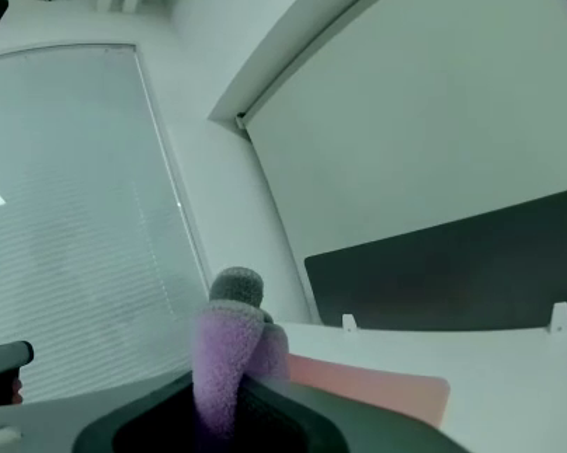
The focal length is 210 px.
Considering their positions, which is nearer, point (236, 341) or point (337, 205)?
point (236, 341)

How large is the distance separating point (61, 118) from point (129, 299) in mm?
774

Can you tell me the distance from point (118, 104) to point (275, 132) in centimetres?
69.1

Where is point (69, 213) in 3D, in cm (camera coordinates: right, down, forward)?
(-66.5, -7.9, 46.9)

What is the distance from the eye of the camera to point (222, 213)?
0.84 metres

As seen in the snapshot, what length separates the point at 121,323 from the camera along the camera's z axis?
479 mm

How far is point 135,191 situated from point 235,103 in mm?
639

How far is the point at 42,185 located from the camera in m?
0.43

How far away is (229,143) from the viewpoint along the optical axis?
996mm

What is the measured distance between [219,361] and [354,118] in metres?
0.82

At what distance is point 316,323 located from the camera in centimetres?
90.8

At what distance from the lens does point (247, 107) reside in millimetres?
1034

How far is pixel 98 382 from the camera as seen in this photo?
14.19 inches

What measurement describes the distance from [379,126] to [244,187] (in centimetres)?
57.5

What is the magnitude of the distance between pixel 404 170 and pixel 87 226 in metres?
1.00

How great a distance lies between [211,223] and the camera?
0.80m

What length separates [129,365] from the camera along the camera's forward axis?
0.45m

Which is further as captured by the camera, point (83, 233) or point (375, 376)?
point (83, 233)

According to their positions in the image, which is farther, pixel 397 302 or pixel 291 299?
pixel 291 299

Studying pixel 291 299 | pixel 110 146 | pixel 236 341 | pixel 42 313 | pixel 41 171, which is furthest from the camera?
pixel 291 299

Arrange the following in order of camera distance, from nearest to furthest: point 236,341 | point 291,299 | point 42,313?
point 236,341 < point 42,313 < point 291,299

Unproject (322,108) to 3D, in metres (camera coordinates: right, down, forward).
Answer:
(0.155, -0.435, 0.792)

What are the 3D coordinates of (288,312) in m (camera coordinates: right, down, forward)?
(0.034, 0.377, 0.913)
